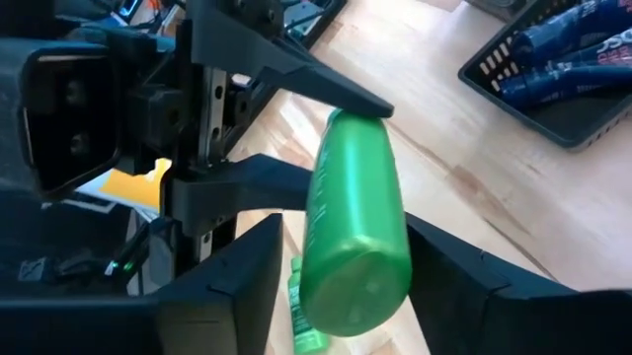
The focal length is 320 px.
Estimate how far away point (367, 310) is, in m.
0.085
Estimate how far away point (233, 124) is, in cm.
17.3
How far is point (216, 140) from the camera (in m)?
0.157
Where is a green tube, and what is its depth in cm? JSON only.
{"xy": [356, 274], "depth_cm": 7.9}
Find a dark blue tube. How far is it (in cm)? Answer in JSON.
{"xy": [597, 19], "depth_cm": 23.4}
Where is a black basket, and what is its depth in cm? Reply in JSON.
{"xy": [576, 119], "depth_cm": 24.8}
